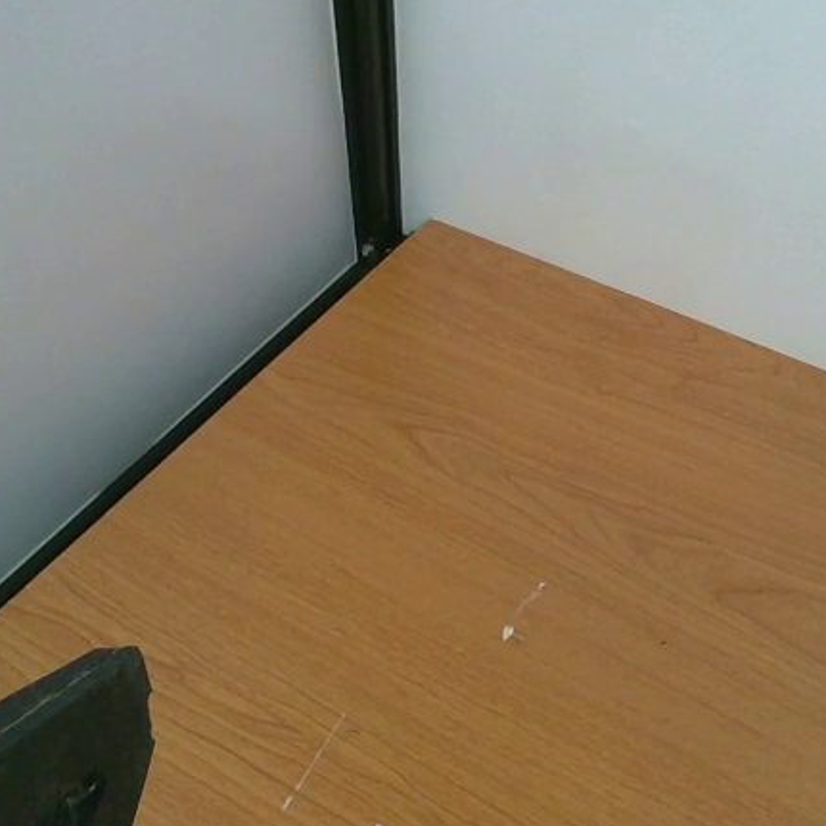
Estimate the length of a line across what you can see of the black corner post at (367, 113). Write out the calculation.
True size ~ 3.7 cm
Opposite edges: (345, 115), (395, 112)
Size in pixels = sqrt((395 - 345)**2 + (115 - 112)**2) = 50 px
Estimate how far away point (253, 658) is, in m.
0.359
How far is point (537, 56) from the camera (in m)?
0.478
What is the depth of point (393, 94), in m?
0.543
